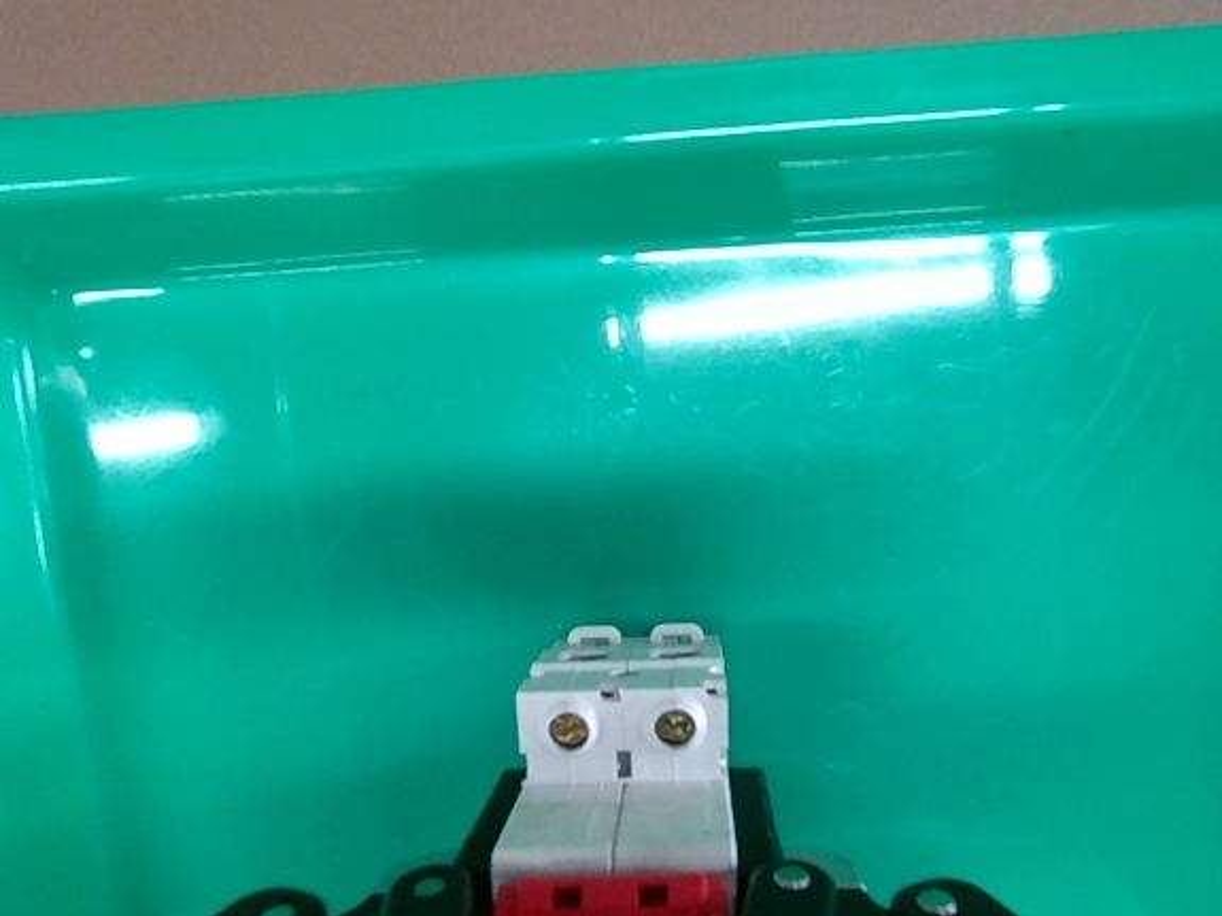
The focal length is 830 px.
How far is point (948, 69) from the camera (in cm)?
13.6
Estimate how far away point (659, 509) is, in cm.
17.6
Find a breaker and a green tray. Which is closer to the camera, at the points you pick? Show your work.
Breaker: at (617, 849), depth ≈ 11.9 cm
Green tray: at (927, 372), depth ≈ 17.1 cm
Compare the depths: 11.9 < 17.1
Closer to the camera: breaker
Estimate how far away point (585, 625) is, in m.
0.179
